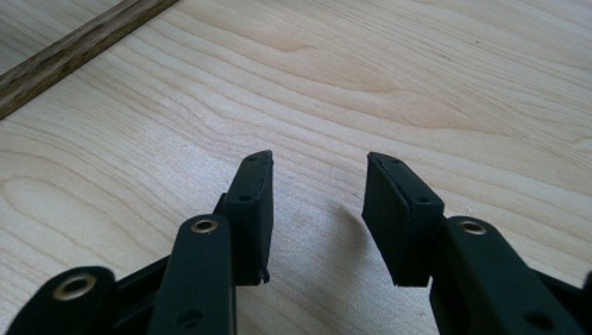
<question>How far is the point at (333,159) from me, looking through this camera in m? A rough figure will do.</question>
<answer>0.13 m</answer>
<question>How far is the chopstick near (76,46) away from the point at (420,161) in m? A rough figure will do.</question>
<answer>0.16 m</answer>
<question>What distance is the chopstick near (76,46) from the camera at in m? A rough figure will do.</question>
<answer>0.13 m</answer>
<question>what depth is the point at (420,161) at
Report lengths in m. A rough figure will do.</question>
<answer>0.13 m</answer>
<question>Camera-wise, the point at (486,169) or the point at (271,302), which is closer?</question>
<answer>the point at (271,302)</answer>
